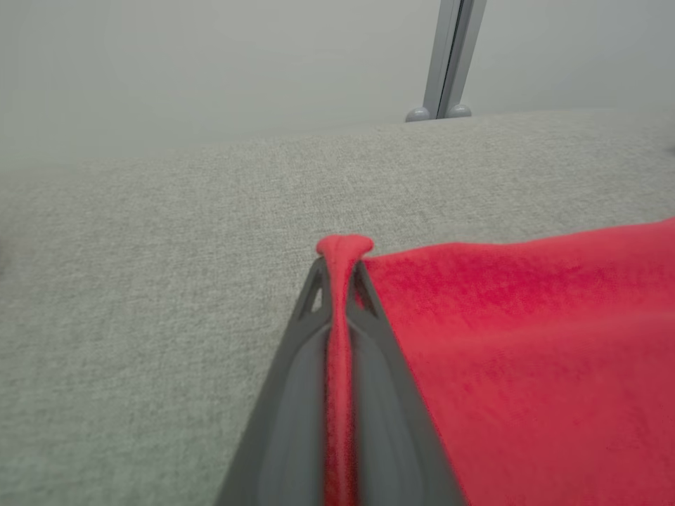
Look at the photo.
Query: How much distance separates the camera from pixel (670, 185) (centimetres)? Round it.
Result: 17cm
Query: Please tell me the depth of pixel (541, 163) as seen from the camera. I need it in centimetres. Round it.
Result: 19cm
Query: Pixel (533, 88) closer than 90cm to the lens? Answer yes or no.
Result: yes
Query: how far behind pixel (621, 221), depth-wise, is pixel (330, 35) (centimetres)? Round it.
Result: 29cm
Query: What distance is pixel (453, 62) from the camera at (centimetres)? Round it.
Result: 50cm
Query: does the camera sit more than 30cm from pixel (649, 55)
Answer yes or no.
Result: yes
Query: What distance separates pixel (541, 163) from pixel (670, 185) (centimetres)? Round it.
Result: 7cm
